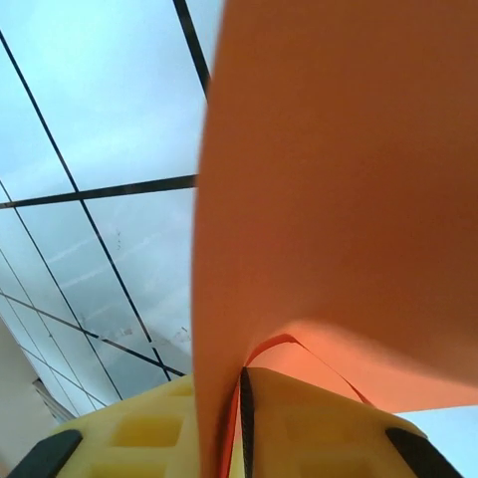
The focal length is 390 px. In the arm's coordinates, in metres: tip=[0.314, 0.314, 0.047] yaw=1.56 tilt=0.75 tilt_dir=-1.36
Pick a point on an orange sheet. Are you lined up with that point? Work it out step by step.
Orange sheet: pixel (369, 193)
Where the gripper would land if it went straight down: (290, 329)
Offset right in the picture ≈ 0.012 m
Offset up in the picture ≈ 0.042 m
Picture right, in the arm's axes = (cos(yaw), sin(yaw)) = (cos(1.56), sin(1.56)) = (0.011, 1.000)
Picture up, in the arm's axes = (-sin(yaw), cos(yaw)) = (-1.000, 0.011)
Move = offset right × picture right + offset up × picture up = 0.012 × (0.011, 1.000) + 0.042 × (-1.000, 0.011) = (-0.042, 0.012) m
Goal = tip + move = (0.314, 0.314) + (-0.042, 0.012) = (0.272, 0.326) m
Distance to move = √((-0.042)² + 0.012²) = 0.044 m
Lined up (within 0.02 m)? 0.044 ≥ 0.02, so no
